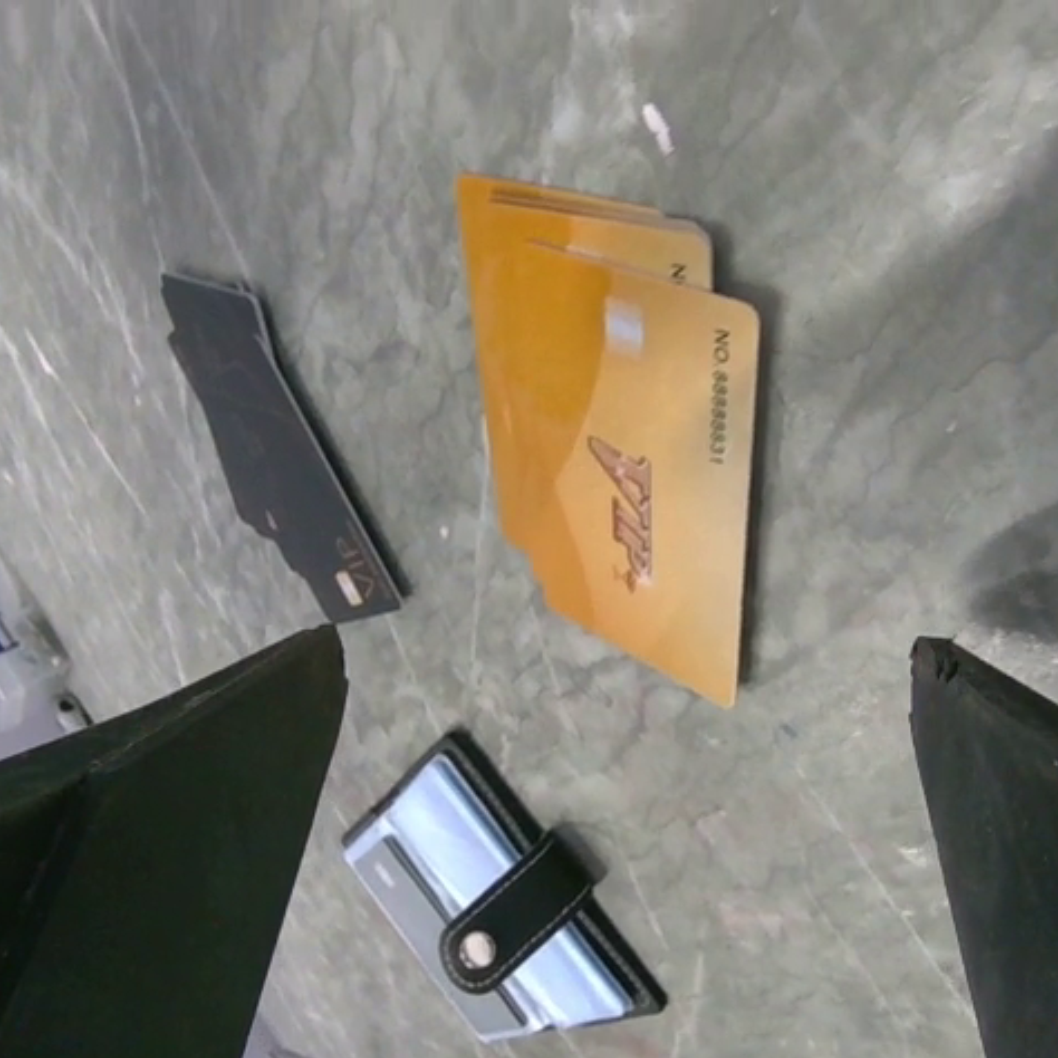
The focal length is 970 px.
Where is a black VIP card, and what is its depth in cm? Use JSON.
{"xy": [295, 507], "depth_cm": 29.4}
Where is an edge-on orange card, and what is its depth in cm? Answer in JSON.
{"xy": [630, 347], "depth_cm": 17.1}
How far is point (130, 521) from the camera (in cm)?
42.8
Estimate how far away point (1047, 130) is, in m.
0.116
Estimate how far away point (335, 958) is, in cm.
54.1
